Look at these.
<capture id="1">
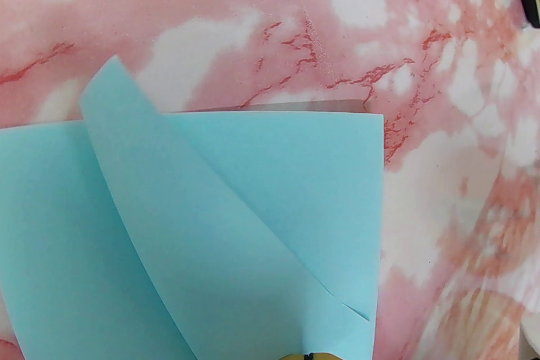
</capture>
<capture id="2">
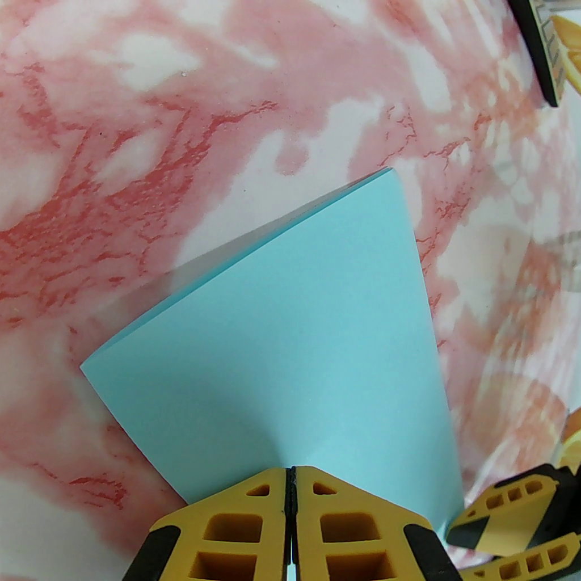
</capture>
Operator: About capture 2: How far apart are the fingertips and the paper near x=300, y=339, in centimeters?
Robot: Around 3.5 centimeters to the paper near x=300, y=339.
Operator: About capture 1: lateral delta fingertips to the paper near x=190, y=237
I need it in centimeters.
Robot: 1.8 centimeters to the left, roughly.
